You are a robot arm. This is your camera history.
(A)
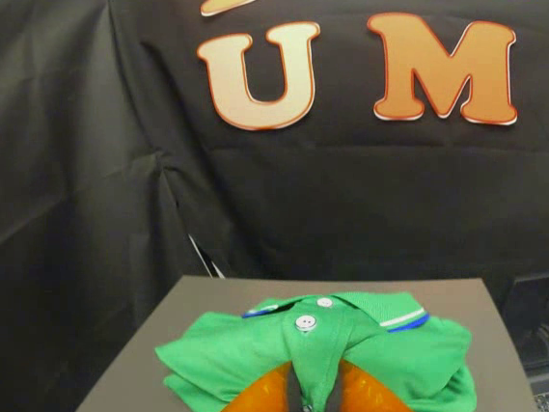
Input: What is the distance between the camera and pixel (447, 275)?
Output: 34.6 in
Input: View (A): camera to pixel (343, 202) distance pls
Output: 35.0 in
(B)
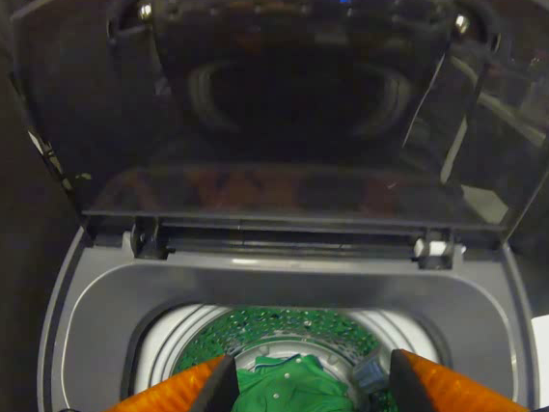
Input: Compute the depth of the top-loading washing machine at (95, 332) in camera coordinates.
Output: 8.5 in
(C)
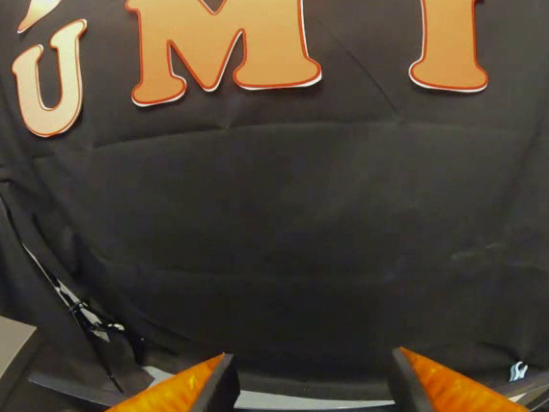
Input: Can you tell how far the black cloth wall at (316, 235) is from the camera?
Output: 27.2 in
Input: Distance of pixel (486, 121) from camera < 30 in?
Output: yes
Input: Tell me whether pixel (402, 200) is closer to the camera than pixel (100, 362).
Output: yes
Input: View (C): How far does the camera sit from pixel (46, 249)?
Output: 35.2 in
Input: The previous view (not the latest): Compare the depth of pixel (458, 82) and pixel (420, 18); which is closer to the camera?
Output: pixel (420, 18)
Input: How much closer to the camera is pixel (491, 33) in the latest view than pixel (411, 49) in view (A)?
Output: 8.1 in
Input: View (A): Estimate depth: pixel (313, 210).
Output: 36.8 in
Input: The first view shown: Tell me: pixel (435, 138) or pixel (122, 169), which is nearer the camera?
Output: pixel (435, 138)
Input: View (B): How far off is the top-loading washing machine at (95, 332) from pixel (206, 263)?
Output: 4.9 in
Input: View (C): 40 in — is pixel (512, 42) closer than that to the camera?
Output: yes
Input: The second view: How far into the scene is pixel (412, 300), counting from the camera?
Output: 9.3 in
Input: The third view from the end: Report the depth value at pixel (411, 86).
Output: 26.6 in
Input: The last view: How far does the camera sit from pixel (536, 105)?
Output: 18.2 in
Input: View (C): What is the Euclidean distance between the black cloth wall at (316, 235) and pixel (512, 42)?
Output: 26.1 in
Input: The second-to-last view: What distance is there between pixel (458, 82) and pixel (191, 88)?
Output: 6.2 in
